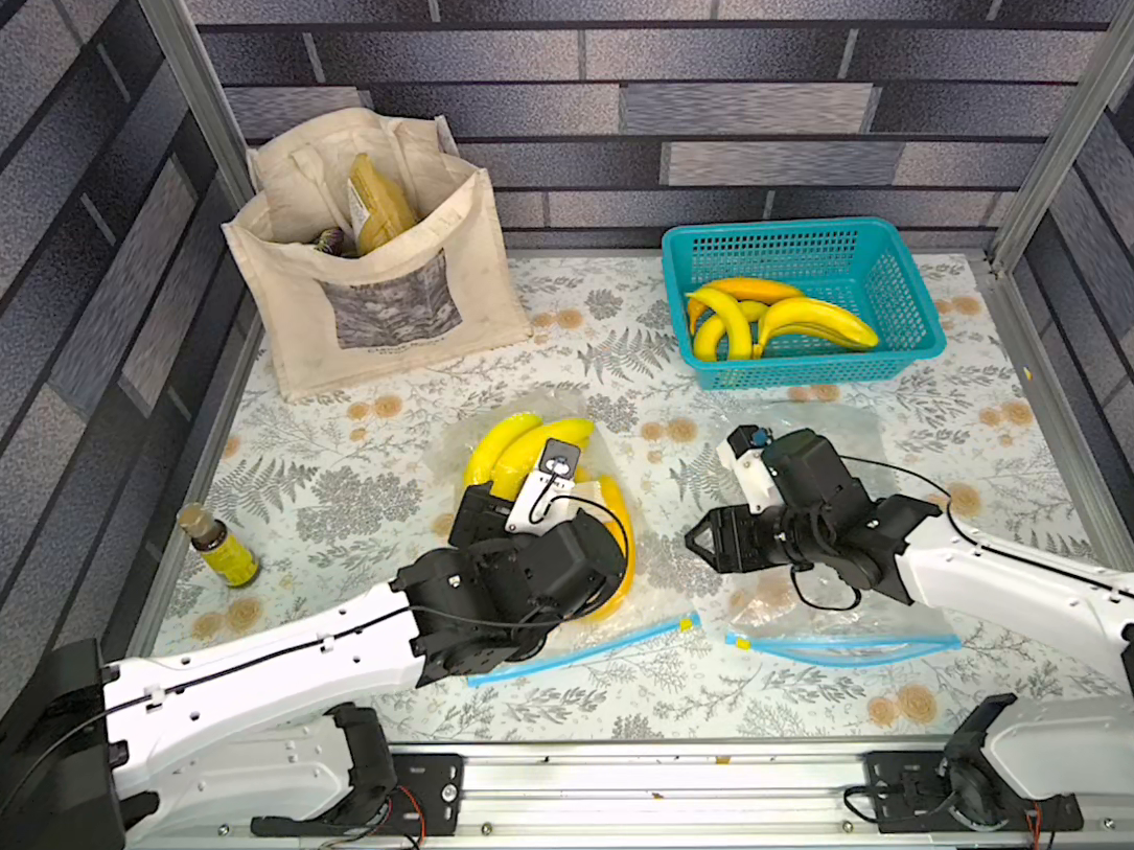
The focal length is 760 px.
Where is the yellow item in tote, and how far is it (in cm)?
(390, 210), 95.7 cm
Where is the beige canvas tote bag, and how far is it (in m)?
(447, 289), 0.986 m
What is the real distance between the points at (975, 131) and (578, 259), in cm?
62.0
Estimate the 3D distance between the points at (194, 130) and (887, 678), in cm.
110.9
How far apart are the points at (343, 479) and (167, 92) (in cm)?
54.5
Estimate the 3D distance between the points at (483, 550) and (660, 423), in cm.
39.7
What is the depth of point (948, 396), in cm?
106.9
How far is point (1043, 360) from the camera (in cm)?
116.7
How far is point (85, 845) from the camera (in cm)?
42.7
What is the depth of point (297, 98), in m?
1.050
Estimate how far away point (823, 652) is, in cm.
84.4
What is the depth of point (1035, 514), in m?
0.947
